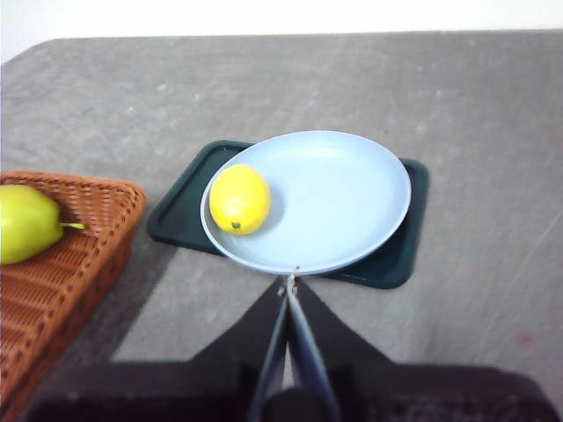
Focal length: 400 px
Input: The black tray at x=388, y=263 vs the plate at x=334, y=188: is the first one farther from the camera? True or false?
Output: False
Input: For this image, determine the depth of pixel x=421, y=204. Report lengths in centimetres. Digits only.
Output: 37.9
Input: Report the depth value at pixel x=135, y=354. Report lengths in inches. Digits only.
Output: 12.5
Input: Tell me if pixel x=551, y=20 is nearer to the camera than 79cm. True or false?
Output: True
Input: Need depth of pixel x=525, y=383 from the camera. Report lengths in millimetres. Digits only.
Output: 55
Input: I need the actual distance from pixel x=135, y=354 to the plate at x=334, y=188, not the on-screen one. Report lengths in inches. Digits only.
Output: 9.2
